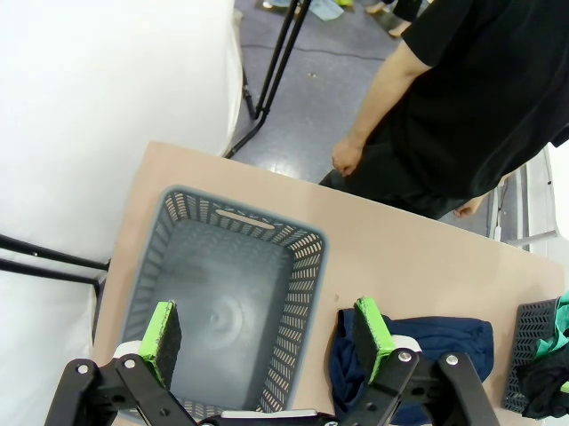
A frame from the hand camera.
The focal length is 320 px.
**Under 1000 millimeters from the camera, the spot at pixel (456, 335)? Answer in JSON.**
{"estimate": true}

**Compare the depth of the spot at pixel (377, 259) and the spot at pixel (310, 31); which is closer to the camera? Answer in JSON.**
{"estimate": "spot at pixel (377, 259)"}

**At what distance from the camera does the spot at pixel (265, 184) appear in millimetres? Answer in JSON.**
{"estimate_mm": 550}

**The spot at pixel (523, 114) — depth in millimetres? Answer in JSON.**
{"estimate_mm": 428}

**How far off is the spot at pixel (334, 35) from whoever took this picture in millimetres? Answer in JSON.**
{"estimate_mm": 1897}

